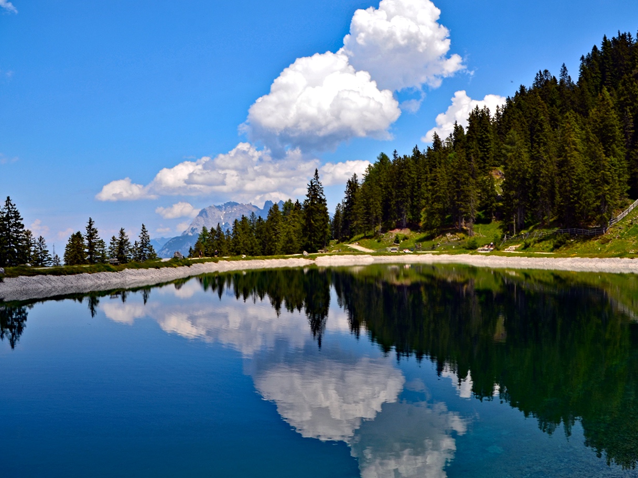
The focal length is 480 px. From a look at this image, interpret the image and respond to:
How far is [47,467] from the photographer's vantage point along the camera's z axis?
14152 millimetres

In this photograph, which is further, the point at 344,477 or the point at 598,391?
the point at 598,391

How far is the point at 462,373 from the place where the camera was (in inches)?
909

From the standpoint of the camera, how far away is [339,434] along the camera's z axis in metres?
16.2

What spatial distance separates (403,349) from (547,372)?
27.4 ft

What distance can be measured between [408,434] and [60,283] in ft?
251

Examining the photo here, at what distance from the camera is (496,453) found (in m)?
14.3

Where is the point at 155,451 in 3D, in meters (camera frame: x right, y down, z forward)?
(-5.13, 6.71, 15.15)

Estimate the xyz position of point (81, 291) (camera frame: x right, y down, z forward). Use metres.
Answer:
(-34.62, 7.77, 70.45)

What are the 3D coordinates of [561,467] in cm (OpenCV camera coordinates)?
(684, 646, 1325)

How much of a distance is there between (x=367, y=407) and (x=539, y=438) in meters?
6.27

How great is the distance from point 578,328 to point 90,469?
3087 cm

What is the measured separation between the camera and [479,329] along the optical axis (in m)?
33.2

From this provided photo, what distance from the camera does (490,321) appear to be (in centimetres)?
3598

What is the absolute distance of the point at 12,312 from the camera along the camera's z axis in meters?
48.1

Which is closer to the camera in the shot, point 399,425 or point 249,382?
point 399,425

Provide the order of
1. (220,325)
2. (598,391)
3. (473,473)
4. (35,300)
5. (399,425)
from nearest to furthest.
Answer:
(473,473) < (399,425) < (598,391) < (220,325) < (35,300)

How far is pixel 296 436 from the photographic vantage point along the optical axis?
53.0 feet

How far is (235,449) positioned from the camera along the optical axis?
1508 centimetres

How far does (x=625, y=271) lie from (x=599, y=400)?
2549 inches

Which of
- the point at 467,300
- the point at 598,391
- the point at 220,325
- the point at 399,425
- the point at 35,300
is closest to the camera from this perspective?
the point at 399,425

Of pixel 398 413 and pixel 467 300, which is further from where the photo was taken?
pixel 467 300

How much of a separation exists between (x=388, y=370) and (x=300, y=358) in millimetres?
5525
